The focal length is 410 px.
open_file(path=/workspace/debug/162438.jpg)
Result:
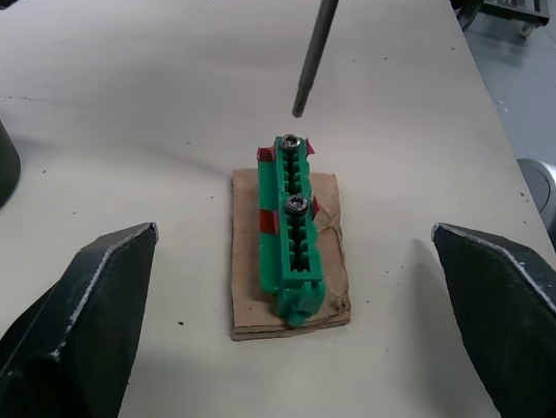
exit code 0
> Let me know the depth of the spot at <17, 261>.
9.6 centimeters
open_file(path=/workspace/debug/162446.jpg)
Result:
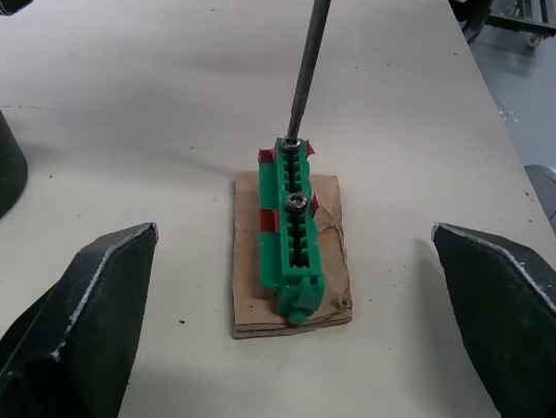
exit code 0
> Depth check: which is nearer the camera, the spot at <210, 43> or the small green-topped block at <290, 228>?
the small green-topped block at <290, 228>
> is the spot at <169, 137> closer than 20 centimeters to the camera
yes
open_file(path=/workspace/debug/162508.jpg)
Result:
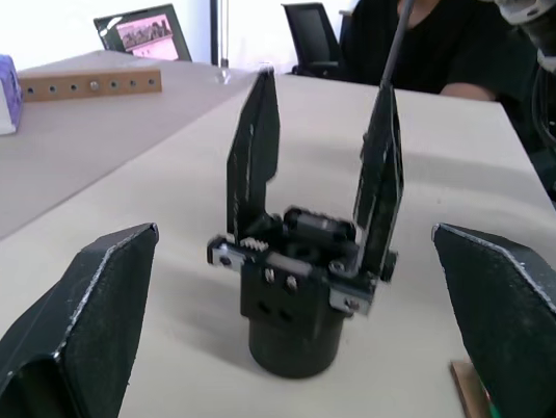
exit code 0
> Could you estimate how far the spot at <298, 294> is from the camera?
16.3 centimeters
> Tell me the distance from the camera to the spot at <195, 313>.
23.4 centimeters
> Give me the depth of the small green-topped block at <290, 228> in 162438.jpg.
9.1 centimeters
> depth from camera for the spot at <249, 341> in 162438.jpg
8.9 centimeters
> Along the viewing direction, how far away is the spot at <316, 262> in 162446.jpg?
8.6 centimeters
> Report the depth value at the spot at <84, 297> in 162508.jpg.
6.5 centimeters
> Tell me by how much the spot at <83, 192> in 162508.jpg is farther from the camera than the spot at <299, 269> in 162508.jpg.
17.9 centimeters
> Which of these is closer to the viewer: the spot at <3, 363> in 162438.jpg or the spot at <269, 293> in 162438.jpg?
the spot at <3, 363> in 162438.jpg
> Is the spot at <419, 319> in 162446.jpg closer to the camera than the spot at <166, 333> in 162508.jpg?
yes
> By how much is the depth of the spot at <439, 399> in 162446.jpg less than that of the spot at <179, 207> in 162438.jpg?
2.9 centimeters
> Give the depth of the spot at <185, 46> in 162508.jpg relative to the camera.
116.1 centimeters
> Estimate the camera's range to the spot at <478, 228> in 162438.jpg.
11.4 centimeters
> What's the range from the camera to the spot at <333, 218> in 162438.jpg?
10.8 centimeters
